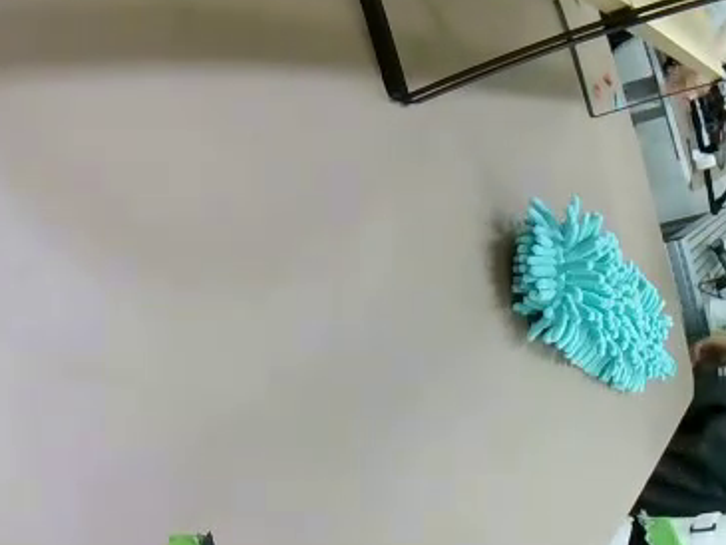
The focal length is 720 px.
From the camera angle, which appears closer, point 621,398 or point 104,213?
point 104,213

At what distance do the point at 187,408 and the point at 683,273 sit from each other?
66.83 inches

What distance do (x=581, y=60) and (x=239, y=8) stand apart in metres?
0.551

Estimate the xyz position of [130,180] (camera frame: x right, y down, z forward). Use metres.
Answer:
(-0.095, -0.039, 0.284)

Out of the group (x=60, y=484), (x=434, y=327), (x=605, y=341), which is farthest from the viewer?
(x=605, y=341)

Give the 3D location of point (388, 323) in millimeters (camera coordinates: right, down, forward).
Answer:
(14, 28, 398)

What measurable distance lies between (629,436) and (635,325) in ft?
0.404

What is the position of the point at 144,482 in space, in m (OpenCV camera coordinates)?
(-0.083, 0.077, 0.255)

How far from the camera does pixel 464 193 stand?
0.502m

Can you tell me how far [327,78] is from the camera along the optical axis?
40.5cm

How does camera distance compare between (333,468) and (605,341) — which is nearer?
(333,468)

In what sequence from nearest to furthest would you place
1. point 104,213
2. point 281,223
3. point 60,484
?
point 60,484
point 104,213
point 281,223

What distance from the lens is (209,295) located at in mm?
304

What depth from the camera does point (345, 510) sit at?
336 mm

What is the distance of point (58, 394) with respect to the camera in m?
0.238

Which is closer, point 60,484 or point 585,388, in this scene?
point 60,484

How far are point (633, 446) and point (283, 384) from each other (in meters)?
0.479

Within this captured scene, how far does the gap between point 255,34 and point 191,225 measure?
4.81 inches

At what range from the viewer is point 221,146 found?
0.329 metres

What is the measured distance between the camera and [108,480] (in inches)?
9.59

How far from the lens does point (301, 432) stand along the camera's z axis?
0.326m

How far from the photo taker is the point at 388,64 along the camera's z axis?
45.6cm

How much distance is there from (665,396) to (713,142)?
59.09 inches
